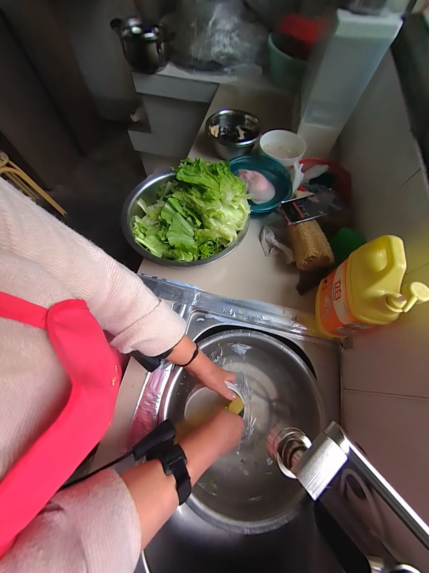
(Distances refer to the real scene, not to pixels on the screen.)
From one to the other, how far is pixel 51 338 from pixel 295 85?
4.639 feet

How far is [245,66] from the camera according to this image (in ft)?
3.258

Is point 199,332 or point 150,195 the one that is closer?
point 199,332

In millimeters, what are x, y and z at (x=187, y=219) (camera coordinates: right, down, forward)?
(-65, -163, 502)

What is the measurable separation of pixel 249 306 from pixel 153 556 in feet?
1.807

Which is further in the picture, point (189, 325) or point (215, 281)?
point (215, 281)

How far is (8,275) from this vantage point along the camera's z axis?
159 mm

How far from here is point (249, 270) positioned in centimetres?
62.9

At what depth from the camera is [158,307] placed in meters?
0.348

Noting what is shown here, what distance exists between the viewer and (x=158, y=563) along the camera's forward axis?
16.00 inches

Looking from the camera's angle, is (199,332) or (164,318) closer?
(164,318)

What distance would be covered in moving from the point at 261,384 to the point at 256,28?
1.609 metres

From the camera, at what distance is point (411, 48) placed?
0.507m

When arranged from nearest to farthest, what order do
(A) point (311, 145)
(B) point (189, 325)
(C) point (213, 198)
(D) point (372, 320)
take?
1. (D) point (372, 320)
2. (C) point (213, 198)
3. (B) point (189, 325)
4. (A) point (311, 145)

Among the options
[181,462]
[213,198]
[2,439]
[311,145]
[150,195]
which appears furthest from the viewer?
[311,145]

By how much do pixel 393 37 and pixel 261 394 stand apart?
0.943m

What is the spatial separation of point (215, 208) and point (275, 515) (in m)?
0.609

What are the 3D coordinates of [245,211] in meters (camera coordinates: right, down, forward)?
(0.076, -0.181, 0.497)

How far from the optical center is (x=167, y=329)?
13.96 inches

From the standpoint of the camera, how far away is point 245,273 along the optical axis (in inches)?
25.04

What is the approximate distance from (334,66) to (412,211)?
0.460 m

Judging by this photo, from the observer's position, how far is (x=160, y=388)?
17.58 inches

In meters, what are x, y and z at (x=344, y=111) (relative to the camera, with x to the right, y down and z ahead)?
(0.431, -0.580, 0.682)
